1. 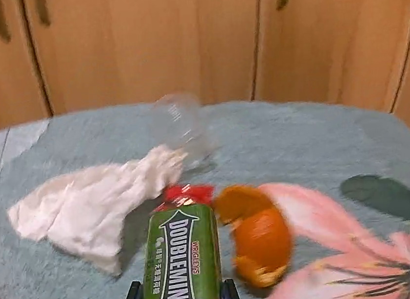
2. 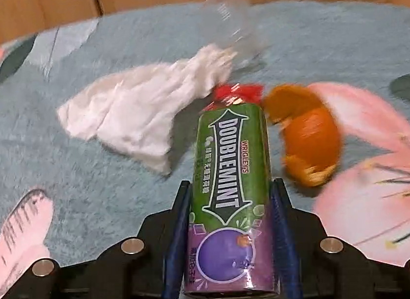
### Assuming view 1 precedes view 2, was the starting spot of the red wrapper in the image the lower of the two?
yes

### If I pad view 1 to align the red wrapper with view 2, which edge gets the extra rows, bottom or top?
bottom

